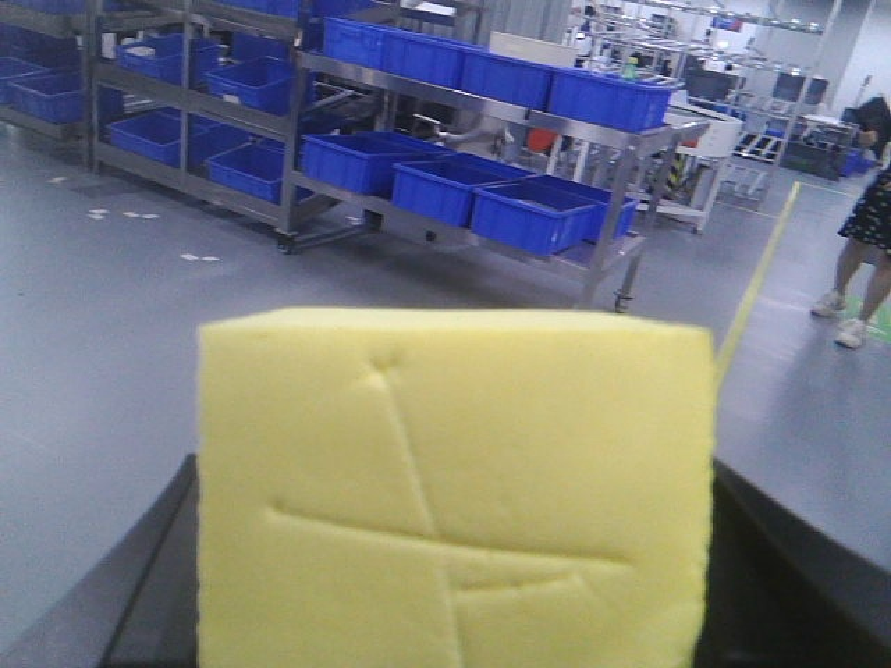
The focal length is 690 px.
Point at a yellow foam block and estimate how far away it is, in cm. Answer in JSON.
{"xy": [457, 459], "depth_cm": 7.8}
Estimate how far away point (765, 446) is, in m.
2.274
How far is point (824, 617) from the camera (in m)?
0.075
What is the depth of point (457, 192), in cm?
248.2
